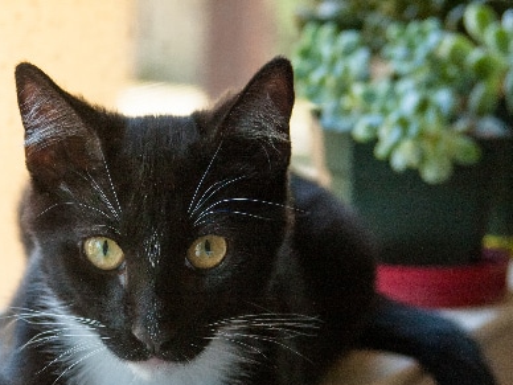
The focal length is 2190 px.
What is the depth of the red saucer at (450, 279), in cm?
107.4
